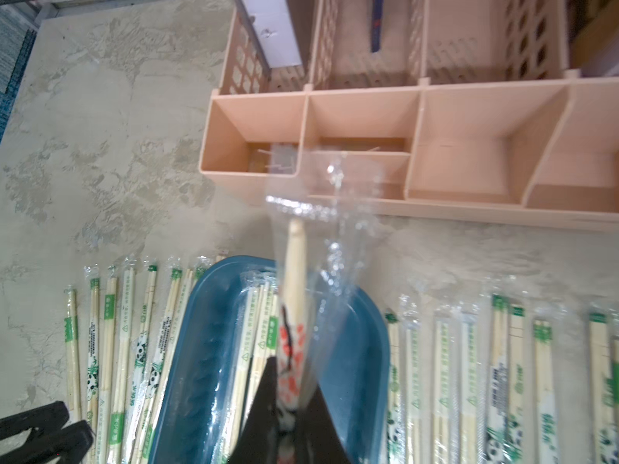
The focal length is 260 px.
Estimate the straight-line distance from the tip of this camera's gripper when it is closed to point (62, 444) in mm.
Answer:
150

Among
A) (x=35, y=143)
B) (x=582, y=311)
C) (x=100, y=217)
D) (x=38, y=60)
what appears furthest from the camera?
(x=38, y=60)

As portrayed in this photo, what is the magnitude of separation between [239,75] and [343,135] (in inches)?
4.57

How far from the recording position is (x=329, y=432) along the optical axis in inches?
2.55

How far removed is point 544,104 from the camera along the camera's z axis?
0.189m

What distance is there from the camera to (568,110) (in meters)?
0.174

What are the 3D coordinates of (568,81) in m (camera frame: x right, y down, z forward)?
(0.158, -0.086, 0.174)

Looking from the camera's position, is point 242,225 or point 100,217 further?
point 100,217

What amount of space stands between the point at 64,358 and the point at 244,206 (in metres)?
0.289

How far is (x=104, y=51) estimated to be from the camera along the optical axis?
0.390 metres

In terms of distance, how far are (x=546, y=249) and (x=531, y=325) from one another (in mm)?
62

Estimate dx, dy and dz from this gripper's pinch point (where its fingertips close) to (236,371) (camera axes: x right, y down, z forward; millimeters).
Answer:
(-66, 80, 162)

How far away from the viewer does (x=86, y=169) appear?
0.350 meters

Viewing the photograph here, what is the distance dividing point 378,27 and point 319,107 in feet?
0.511

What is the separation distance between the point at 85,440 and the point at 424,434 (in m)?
0.247

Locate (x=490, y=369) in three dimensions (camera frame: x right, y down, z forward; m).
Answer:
(0.147, 0.105, 0.229)

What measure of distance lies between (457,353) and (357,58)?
0.974 ft

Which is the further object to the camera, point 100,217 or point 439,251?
point 100,217

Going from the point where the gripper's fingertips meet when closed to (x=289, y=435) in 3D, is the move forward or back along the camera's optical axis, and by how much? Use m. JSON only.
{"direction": "back", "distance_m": 0.029}

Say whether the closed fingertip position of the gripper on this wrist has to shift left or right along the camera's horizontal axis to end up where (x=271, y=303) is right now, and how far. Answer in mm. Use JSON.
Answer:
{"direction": "left", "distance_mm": 31}

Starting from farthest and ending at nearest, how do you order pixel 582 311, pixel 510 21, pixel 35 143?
1. pixel 35 143
2. pixel 510 21
3. pixel 582 311

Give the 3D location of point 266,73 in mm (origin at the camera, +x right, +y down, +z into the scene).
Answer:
(-52, -174, 304)

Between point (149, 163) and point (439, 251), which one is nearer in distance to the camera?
point (439, 251)

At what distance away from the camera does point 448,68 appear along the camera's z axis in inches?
11.08

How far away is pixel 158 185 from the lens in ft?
1.059

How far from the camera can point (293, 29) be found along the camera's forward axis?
0.845ft

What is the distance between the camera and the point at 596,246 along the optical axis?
238 millimetres
